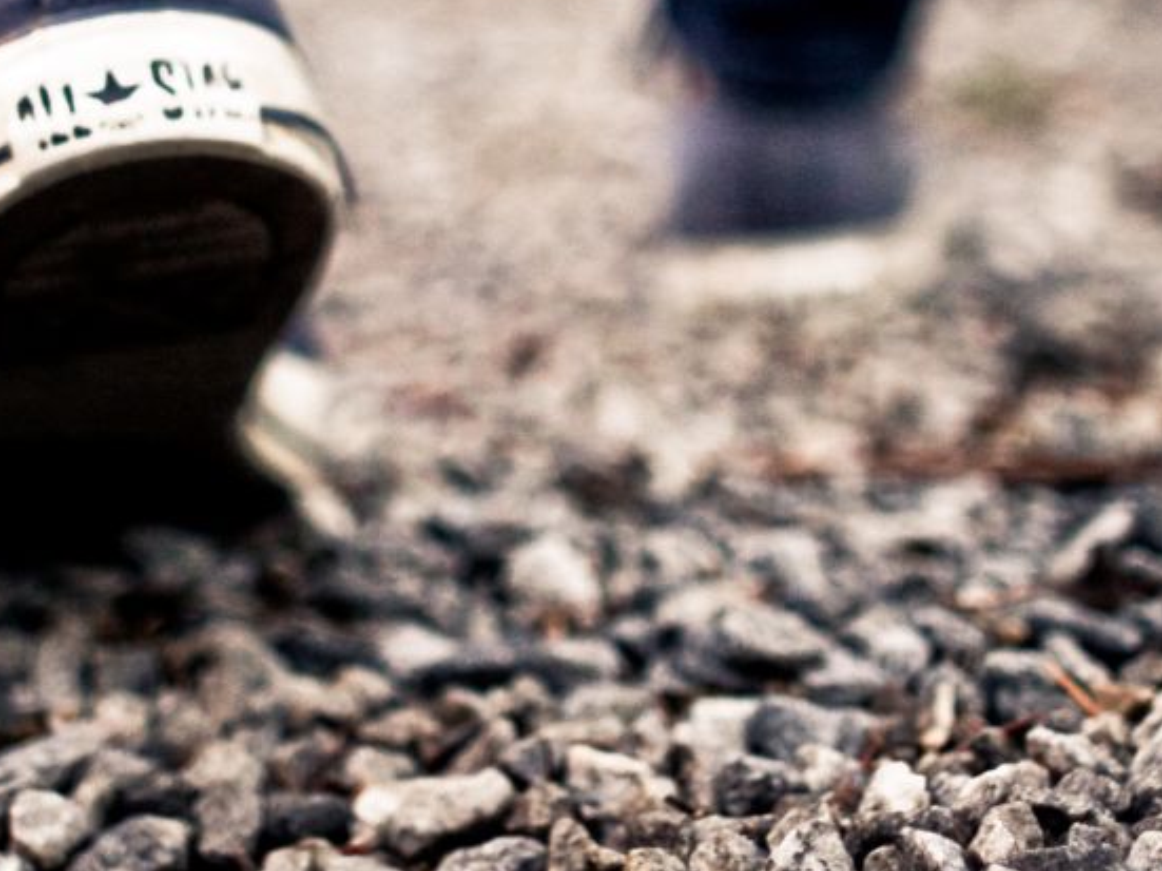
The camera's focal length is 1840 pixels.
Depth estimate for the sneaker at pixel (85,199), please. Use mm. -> ~373 millimetres
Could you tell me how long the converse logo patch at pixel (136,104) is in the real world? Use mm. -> ~49 millimetres
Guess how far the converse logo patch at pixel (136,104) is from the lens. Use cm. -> ~36.9 centimetres
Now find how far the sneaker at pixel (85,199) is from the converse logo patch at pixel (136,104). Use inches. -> ~0.9 inches
